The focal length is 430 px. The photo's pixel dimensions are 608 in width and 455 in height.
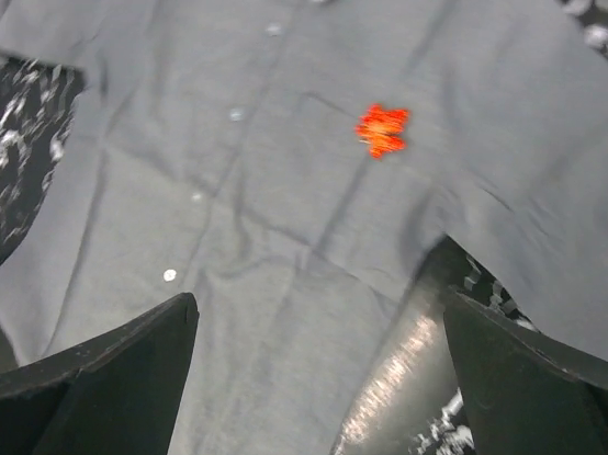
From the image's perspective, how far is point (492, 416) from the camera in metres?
0.10

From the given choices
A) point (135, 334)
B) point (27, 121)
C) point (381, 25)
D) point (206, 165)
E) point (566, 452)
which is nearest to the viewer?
point (566, 452)

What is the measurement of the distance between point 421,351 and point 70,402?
0.31m

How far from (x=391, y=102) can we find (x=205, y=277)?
23.8cm

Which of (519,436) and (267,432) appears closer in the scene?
(519,436)

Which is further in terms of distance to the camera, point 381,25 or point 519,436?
point 381,25

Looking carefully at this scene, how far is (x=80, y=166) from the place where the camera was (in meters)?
0.50

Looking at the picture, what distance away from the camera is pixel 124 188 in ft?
1.54

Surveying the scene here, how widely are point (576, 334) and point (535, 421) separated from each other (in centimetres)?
27.2

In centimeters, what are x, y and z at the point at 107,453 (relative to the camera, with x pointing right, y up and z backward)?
(-4.1, -4.7, -8.8)

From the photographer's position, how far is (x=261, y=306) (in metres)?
0.40

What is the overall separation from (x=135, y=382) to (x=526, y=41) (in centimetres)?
36.1

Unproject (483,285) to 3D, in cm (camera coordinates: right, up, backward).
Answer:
(14.3, -4.6, -33.5)

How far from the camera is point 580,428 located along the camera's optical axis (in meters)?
0.07

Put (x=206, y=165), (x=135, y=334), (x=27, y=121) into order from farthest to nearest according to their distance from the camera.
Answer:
(x=27, y=121), (x=206, y=165), (x=135, y=334)

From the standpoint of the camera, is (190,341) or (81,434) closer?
(81,434)

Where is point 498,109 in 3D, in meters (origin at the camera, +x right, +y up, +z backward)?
(0.153, 0.093, -0.332)

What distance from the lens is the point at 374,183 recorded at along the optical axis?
0.37 m

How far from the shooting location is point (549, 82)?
0.32 meters

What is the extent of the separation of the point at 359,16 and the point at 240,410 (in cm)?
37.4

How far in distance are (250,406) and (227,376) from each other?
3.5 centimetres

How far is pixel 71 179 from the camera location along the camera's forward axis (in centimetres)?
50.2

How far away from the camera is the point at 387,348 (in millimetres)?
356
